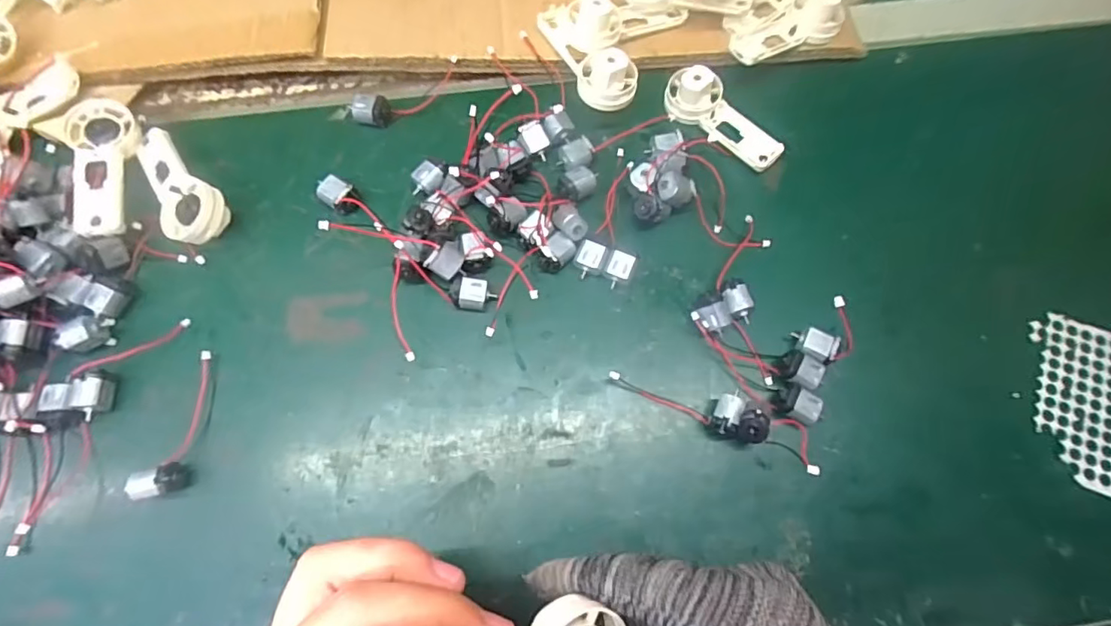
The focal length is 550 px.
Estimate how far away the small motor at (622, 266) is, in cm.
35.6
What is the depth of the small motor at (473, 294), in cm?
34.9
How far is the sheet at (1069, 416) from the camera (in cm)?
34.1
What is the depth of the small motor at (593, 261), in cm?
35.7
